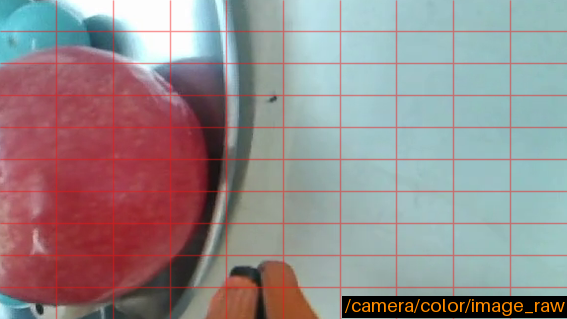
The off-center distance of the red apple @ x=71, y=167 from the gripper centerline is 4.6 cm to the left.
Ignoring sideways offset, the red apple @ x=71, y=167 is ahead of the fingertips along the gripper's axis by 1.1 cm.
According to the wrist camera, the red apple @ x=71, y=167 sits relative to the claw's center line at 3.1 cm up.
